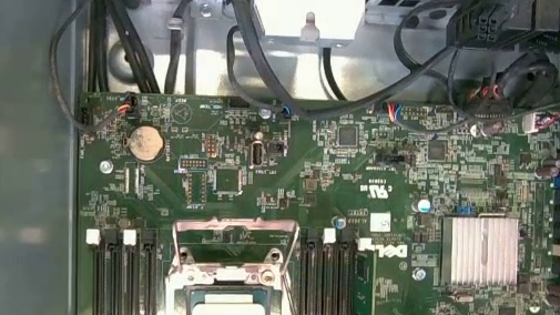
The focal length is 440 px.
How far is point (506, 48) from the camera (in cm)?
22.7
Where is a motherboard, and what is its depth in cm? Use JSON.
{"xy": [397, 255], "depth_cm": 28.0}
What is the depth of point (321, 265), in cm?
27.2
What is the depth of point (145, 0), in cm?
27.8
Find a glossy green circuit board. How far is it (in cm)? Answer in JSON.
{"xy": [356, 174], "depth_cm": 27.7}
